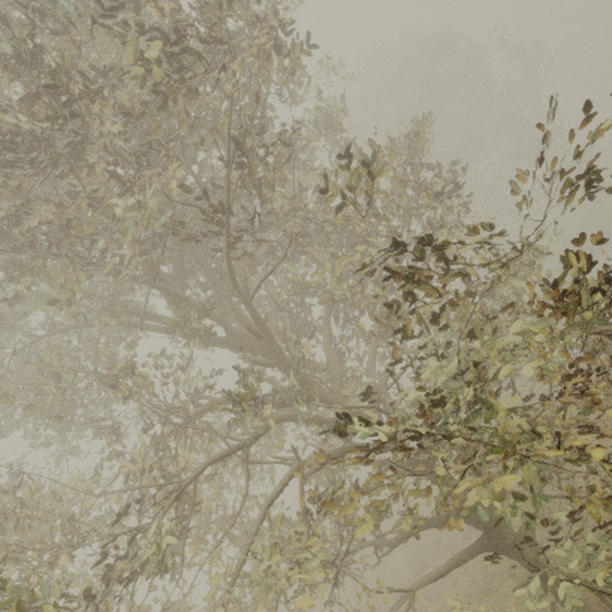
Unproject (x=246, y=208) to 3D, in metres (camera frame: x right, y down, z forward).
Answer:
(-0.67, -1.02, 5.41)

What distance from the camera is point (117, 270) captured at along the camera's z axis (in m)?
7.11

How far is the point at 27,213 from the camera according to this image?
504cm

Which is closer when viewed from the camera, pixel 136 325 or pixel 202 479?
pixel 202 479

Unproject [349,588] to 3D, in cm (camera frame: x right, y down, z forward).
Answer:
(176, 1159, 1816)

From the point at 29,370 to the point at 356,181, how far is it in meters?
5.11

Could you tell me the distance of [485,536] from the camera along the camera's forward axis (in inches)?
284

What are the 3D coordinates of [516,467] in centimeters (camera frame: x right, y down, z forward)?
(319, 247, 707)

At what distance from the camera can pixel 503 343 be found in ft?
13.4

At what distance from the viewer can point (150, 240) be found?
22.0 feet

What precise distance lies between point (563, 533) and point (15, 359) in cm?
1117

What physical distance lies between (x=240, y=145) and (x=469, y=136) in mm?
25591

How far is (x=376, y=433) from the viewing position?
11.4ft

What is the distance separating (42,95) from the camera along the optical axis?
5.24 meters

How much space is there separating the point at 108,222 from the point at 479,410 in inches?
175

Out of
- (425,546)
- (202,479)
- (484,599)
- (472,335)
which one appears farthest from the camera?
(425,546)

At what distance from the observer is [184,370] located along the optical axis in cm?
712

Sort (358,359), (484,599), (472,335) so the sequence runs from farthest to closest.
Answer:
(484,599), (358,359), (472,335)

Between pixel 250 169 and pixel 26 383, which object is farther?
pixel 26 383

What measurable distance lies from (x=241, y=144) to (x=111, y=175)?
65.7 inches

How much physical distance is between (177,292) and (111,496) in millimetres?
3239

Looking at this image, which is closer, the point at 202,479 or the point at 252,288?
the point at 202,479

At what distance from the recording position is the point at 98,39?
20.3 ft
